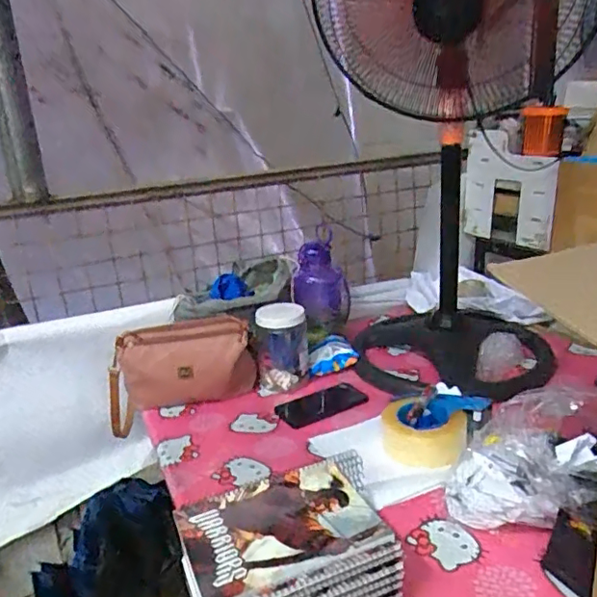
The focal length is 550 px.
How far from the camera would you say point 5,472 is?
107.6cm

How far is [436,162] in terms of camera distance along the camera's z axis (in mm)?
1393

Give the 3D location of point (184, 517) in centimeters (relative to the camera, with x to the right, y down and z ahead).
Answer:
(-12.6, 24.1, 60.7)

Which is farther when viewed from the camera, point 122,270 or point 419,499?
point 122,270

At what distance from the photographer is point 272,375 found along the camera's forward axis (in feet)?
3.507

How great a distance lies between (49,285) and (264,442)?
1.739 ft

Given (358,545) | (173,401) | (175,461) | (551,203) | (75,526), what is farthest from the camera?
(551,203)

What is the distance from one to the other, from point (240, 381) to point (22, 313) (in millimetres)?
447

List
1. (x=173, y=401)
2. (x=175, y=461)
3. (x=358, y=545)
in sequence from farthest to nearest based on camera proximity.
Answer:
(x=173, y=401), (x=175, y=461), (x=358, y=545)

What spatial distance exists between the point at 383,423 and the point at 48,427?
0.685 metres

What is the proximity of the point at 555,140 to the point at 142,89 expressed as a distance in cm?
121.3

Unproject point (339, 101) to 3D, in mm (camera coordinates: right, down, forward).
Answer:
(138, -666, 1860)

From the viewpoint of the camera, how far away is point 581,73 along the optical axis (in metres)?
1.366

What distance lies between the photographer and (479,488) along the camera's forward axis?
0.670m

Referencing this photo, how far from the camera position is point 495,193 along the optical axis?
1395 millimetres

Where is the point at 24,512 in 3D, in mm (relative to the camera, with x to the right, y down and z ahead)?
(-536, 419, 1077)

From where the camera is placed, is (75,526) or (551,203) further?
(551,203)

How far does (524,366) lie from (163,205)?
0.805 m

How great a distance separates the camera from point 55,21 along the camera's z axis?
153.3 cm

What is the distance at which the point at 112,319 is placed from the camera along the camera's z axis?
1.127 metres

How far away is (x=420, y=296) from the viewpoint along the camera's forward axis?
54.34 inches

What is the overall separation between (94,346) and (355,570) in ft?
2.531

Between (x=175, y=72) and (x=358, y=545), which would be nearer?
(x=358, y=545)
